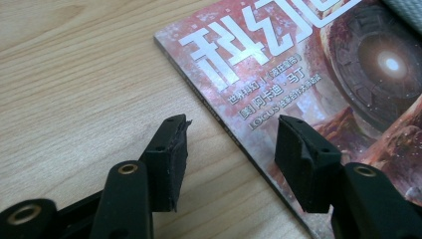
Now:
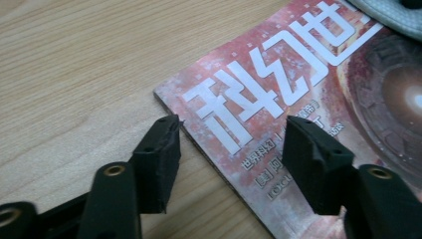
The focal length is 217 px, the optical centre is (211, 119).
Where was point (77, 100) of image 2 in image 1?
[133, 116]
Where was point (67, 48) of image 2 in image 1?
[122, 61]
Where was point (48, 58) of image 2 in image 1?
[104, 70]
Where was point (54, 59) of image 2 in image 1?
[110, 72]
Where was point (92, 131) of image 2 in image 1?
hidden
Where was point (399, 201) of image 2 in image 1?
on the gripper
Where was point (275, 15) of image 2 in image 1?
hidden
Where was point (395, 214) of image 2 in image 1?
on the gripper
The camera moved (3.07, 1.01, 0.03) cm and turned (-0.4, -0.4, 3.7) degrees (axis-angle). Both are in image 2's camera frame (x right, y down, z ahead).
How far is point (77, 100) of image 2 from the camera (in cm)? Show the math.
Match in image 1: (133, 116)
Lens distortion: small
Without the rotation = (133, 116) rotated by (0.4, 0.4, -3.7) degrees = (135, 119)
Disparity in x = 135 - 77 = 58 px
Pixels from centre = 135 - 211 = -76 px
Depth = (focal length * move right - pixels from centre * move ahead) / disparity = (217 * 3.07 - (-76) * 0.03) / 58 = (666.19 - (-2.28)) / 58 = 668.47 / 58 = 11.5 cm
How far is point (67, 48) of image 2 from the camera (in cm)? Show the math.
Match in image 1: (122, 61)
Lens distortion: small
Without the rotation = (122, 61) rotated by (0.4, 0.4, -3.7) degrees = (120, 65)
Disparity in x = 120 - 67 = 53 px
Pixels from centre = 120 - 211 = -91 px
Depth = (focal length * move right - pixels from centre * move ahead) / disparity = (217 * 3.07 - (-91) * 0.03) / 53 = (666.19 - (-2.73)) / 53 = 668.92 / 53 = 12.6 cm
